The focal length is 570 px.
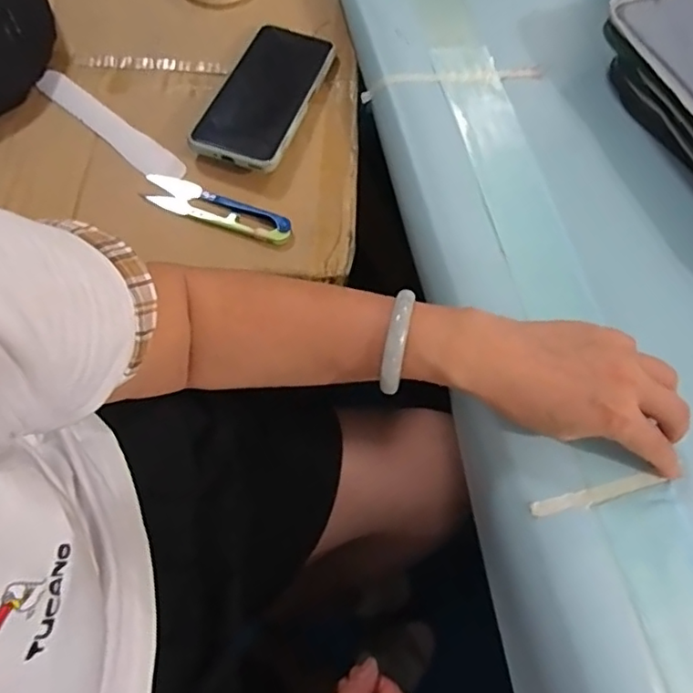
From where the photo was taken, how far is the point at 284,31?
50.1 cm

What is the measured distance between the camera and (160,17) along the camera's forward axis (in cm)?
52.1

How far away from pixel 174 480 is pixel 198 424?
0.156 feet

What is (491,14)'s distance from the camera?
500mm

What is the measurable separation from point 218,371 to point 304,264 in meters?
0.11

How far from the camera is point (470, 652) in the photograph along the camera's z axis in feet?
3.08

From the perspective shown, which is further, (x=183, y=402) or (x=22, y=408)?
(x=183, y=402)

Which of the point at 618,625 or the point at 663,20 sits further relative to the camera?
the point at 663,20

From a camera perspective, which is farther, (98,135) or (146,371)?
(98,135)

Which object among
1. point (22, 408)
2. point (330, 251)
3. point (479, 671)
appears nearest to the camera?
point (22, 408)

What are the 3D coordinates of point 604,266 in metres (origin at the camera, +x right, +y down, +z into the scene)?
(0.211, -0.066, 0.456)

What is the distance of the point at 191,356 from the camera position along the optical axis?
365 millimetres

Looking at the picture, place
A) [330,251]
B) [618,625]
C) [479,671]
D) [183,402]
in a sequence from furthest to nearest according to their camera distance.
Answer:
[479,671] → [183,402] → [330,251] → [618,625]

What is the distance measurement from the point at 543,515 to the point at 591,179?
27.8cm

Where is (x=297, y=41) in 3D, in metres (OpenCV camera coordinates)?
(-0.044, -0.275, 0.493)

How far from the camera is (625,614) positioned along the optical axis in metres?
0.35

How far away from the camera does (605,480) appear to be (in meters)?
0.37

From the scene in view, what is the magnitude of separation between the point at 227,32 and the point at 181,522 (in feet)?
1.42

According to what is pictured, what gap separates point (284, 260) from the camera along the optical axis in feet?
1.43

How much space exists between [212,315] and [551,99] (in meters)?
0.34

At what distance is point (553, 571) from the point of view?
37.2cm

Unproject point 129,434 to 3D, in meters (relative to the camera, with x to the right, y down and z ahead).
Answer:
(-0.171, 0.068, 0.469)

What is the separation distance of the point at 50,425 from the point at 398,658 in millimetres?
847
